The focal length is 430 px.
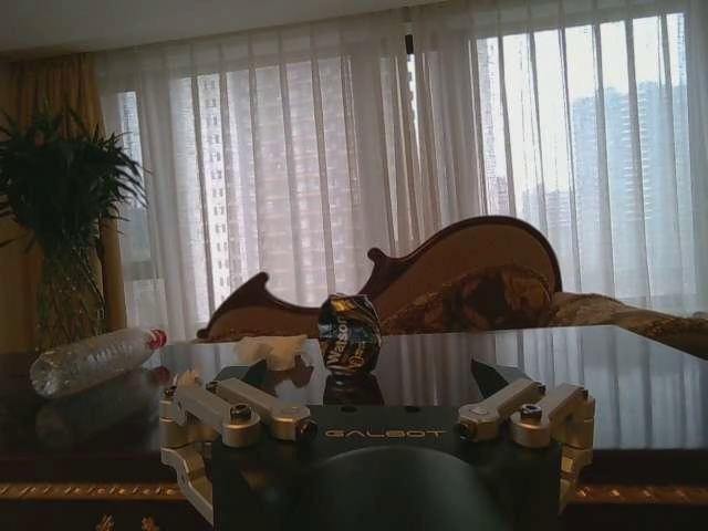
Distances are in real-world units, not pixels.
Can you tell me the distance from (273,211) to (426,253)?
43.69 inches

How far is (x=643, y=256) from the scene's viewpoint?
7.953 ft

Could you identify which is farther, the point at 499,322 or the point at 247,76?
the point at 247,76

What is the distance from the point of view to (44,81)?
2642 mm

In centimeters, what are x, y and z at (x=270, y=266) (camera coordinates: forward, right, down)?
(267.7, -49.4, -1.1)

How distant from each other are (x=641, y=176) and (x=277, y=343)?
2600 millimetres

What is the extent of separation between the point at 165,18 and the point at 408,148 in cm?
149.2

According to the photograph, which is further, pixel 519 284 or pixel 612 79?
pixel 612 79

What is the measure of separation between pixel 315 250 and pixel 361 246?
279 millimetres

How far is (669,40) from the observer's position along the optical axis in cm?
239.1

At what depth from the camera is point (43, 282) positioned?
2.024 m

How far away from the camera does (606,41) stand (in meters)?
2.432

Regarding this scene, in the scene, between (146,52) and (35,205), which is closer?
(35,205)

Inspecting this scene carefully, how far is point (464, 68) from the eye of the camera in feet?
8.333

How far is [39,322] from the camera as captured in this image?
6.677ft

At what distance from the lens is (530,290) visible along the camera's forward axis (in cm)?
165.1

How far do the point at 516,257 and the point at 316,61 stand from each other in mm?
1686

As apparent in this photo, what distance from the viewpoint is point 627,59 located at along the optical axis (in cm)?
242.0

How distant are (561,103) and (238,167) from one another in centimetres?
194.7

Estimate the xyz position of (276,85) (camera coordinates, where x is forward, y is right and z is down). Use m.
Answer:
(2.642, -0.457, -1.116)

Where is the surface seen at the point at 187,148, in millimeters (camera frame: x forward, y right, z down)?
(2724, -1031, -753)
